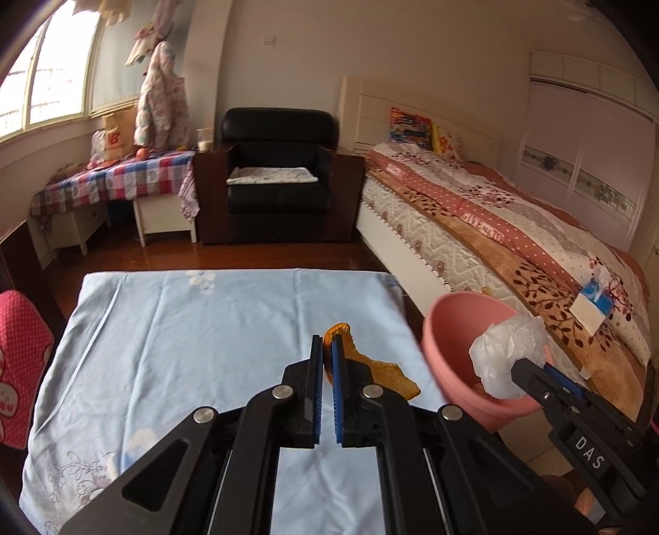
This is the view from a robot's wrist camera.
measured depth of the spot at x=403, y=255: 1090 millimetres
the spot at x=426, y=143/the spot at x=533, y=224 closer to camera: the spot at x=533, y=224
distance from camera to the spot at x=452, y=198: 835 millimetres
foreground pick, the spot at x=315, y=161 vs the spot at x=500, y=211: the spot at x=500, y=211
the spot at x=383, y=189 z-depth: 1216 millimetres
point-to-point distance the spot at x=383, y=189–the spot at x=500, y=211: 647 millimetres
